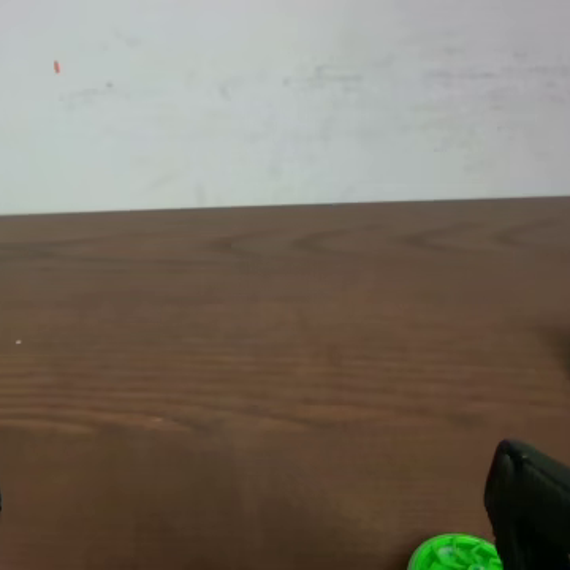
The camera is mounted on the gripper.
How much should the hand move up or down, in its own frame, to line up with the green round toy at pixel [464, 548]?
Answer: down by 13.1 centimeters
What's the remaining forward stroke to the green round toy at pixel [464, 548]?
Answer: 8.1 centimeters
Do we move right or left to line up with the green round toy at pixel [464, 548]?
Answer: right
